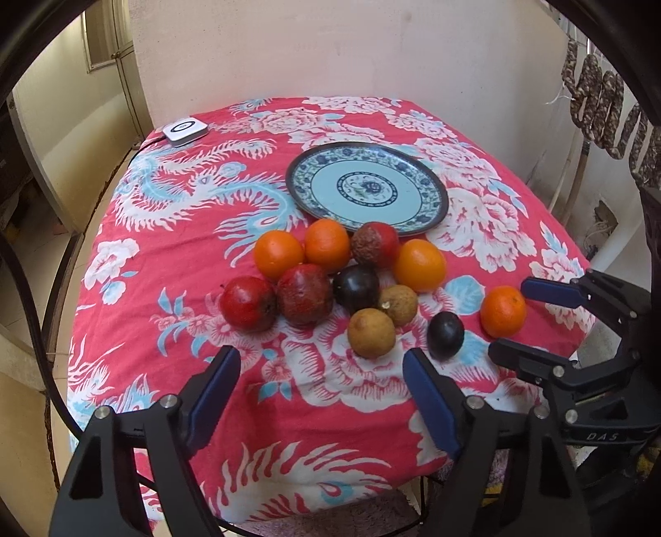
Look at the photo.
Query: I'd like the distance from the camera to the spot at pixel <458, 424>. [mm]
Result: 60 mm
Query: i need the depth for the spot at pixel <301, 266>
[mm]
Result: 134 mm
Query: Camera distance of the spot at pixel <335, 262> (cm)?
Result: 14.9 cm
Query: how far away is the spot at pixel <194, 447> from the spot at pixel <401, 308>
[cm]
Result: 11.8 cm
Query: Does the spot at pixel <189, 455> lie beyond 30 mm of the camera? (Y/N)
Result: Y
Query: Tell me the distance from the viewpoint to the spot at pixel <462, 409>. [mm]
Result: 65 mm
